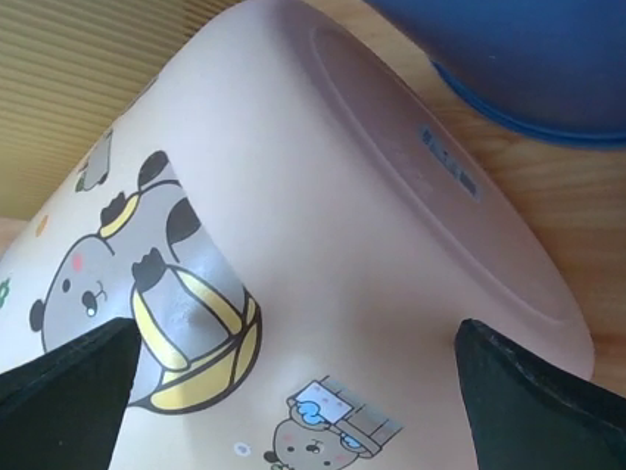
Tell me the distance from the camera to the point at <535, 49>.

Roughly 199 mm.

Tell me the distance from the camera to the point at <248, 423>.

Roughly 160 mm.

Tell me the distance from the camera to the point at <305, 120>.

Roughly 158 mm.

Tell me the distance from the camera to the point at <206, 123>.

Roughly 165 mm.

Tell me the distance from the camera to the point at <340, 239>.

Roughly 151 mm.

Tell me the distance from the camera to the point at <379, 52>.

Roughly 379 mm.

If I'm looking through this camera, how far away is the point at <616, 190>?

Roughly 287 mm.

